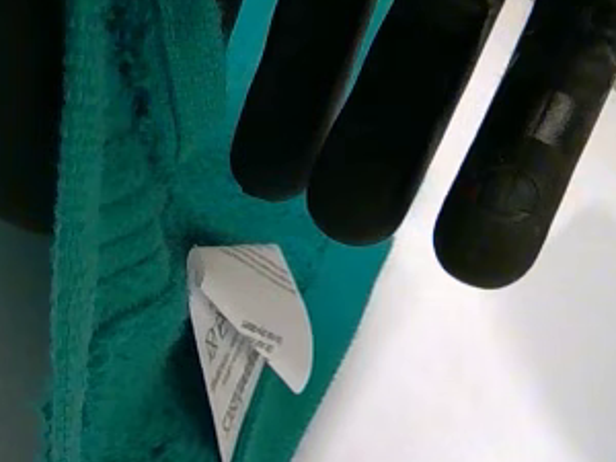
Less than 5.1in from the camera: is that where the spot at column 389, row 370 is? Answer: nope
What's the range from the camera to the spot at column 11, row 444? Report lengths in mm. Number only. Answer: 141
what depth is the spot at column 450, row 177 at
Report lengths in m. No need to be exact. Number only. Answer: 0.33
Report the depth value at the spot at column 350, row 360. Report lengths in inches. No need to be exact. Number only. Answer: 9
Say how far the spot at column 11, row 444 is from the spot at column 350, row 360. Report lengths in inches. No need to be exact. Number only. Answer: 4
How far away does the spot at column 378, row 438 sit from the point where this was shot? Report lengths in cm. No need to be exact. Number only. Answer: 20
